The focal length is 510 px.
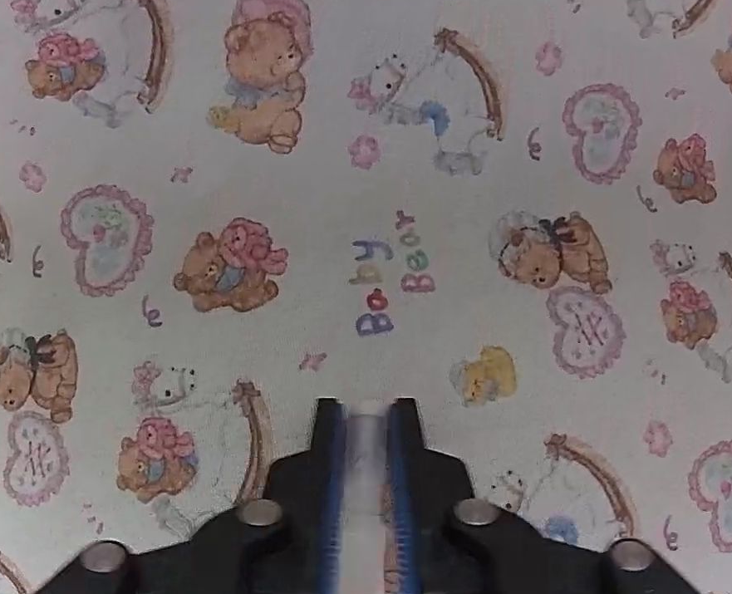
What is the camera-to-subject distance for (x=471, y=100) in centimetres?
14.3

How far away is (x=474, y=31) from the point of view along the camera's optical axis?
128mm

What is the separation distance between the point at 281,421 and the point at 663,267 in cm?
13.2

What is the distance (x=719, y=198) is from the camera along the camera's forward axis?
163 millimetres

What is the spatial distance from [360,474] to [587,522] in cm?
6.4

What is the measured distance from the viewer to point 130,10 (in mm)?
107

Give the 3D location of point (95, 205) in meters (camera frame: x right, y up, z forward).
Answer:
(-0.087, 0.029, 0.147)

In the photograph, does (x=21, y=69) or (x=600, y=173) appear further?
(x=600, y=173)

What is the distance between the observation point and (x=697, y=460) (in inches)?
4.97

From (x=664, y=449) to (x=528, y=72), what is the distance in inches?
4.73

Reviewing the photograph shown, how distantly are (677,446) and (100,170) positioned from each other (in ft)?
0.647

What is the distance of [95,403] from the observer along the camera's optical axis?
0.131 meters

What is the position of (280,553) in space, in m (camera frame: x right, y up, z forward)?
(-0.014, -0.042, 0.075)

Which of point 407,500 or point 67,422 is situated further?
point 67,422

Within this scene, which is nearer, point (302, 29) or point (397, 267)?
point (302, 29)

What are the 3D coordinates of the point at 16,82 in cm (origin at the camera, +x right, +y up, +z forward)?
(-9.7, 5.9, 10.8)

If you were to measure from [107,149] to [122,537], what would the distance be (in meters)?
0.113

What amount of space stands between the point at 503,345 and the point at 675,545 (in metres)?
0.082

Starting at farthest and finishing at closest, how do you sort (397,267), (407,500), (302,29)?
(397,267) > (302,29) > (407,500)

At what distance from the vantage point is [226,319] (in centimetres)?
14.3

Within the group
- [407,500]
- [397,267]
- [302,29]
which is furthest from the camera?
[397,267]

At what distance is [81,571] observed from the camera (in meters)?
0.060

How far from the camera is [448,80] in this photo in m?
0.138
